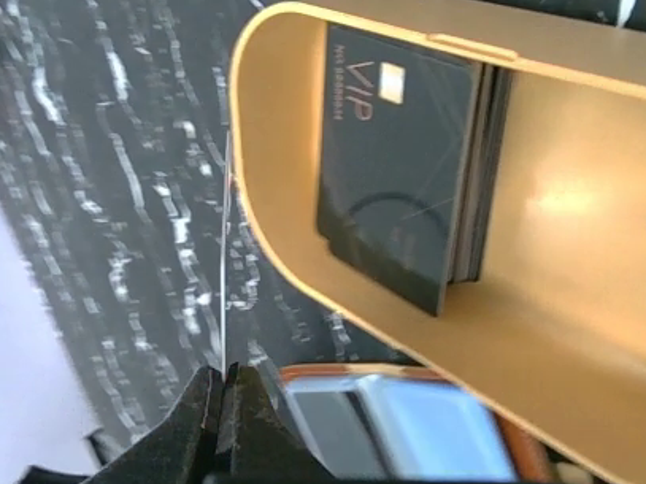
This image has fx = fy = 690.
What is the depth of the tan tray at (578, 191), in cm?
18.2
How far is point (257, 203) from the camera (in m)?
0.261
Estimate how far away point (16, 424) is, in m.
0.803
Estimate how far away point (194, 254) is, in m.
0.415
